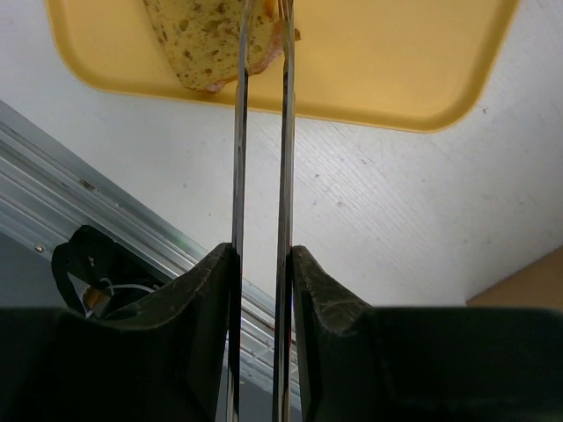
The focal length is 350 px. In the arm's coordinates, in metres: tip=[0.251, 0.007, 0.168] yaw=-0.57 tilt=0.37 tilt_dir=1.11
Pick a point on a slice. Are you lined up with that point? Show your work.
Slice: pixel (202, 44)
Going straight down, the gripper lands at: (278, 140)
Error right in the picture ≈ -0.050 m
Error up in the picture ≈ 0.074 m
Picture right, in the arm's axes = (cos(yaw), sin(yaw)) = (cos(-0.57), sin(-0.57)) = (0.842, -0.540)
Picture up, in the arm's axes = (-sin(yaw), cos(yaw)) = (0.540, 0.842)
Move = error right × picture right + error up × picture up = -0.050 × (0.842, -0.540) + 0.074 × (0.540, 0.842) = (-0.002, 0.089) m
Target = tip + move = (0.251, 0.007) + (-0.002, 0.089) = (0.249, 0.096) m
Length of the move = √((-0.002)² + 0.089²) = 0.089 m
Lined up (within 0.02 m)? 0.089 ≥ 0.02, so no
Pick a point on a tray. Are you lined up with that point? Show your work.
Tray: pixel (397, 53)
Going straight down, the gripper lands at: (278, 140)
Error right in the picture ≈ 0.084 m
Error up in the picture ≈ 0.067 m
Picture right, in the arm's axes = (cos(yaw), sin(yaw)) = (cos(-0.57), sin(-0.57)) = (0.842, -0.540)
Picture up, in the arm's axes = (-sin(yaw), cos(yaw)) = (0.540, 0.842)
Move = error right × picture right + error up × picture up = 0.084 × (0.842, -0.540) + 0.067 × (0.540, 0.842) = (0.107, 0.011) m
Target = tip + move = (0.251, 0.007) + (0.107, 0.011) = (0.358, 0.018) m
Length of the move = √(0.107² + 0.011²) = 0.108 m
Lined up (within 0.02 m)? 0.108 ≥ 0.02, so no
